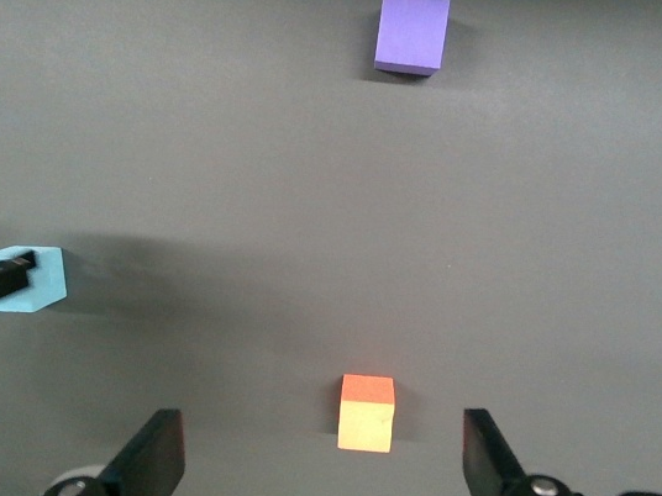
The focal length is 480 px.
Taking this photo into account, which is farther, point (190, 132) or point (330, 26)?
point (190, 132)

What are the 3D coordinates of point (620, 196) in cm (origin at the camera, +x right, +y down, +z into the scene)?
(31.8, -5.6, 51.2)

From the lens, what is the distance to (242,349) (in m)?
0.585

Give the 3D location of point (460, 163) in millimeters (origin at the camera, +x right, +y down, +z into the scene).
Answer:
(141, -92, 518)

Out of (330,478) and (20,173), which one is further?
(330,478)

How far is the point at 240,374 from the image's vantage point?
0.592 meters

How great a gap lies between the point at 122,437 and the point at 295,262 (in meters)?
0.334

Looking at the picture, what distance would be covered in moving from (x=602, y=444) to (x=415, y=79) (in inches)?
19.57

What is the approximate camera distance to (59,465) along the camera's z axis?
25.23 inches

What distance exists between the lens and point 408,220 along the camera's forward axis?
53.6cm

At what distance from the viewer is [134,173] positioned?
549mm

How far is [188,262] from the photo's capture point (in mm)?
566

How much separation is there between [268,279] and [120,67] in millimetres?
282

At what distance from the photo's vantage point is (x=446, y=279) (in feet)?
1.795

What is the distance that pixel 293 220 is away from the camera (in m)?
0.546

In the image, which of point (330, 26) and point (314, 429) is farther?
point (314, 429)

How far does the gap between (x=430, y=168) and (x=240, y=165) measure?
0.210m

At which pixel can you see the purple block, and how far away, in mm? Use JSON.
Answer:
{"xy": [414, 32], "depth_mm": 442}

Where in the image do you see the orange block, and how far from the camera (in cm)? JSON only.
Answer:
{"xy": [367, 412], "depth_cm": 52.7}
